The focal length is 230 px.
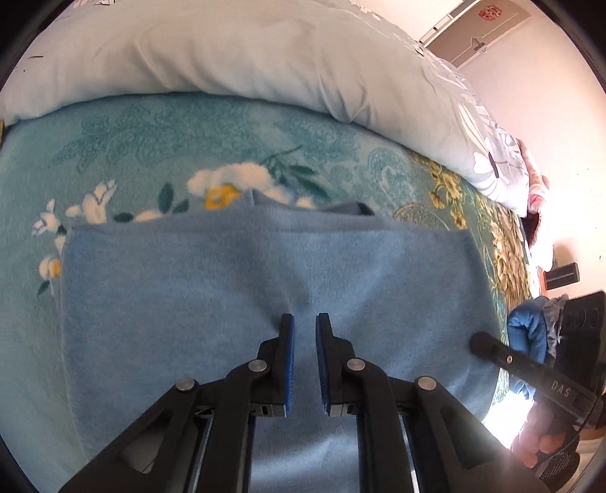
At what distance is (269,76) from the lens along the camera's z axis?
0.160 m

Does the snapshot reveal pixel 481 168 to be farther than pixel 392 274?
Yes

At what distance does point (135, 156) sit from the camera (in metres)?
0.136

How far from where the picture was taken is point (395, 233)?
0.548 ft

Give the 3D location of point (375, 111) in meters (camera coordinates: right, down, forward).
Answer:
(0.079, -0.159, 0.203)

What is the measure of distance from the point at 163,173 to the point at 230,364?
0.463 feet

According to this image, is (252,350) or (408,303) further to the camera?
(408,303)

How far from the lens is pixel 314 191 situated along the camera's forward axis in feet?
0.614

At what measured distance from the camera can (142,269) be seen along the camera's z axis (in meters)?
0.108

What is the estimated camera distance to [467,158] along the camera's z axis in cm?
26.1

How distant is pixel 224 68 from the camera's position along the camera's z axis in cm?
14.4

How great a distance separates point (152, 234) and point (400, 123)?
268 mm

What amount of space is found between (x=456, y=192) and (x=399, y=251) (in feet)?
0.747

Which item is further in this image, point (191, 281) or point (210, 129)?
point (210, 129)

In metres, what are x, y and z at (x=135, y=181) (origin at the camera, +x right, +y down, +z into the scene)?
(-0.124, -0.059, 0.133)

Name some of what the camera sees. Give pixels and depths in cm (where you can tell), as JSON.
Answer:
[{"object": "light blue fleece garment", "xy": [265, 273], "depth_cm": 12.8}, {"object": "pale blue flowered duvet", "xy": [265, 57]}, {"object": "dark blue cloth", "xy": [527, 338]}, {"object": "teal flowered blanket", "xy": [152, 144], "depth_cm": 14.3}]

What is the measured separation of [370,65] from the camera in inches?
7.92

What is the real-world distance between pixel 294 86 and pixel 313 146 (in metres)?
0.064
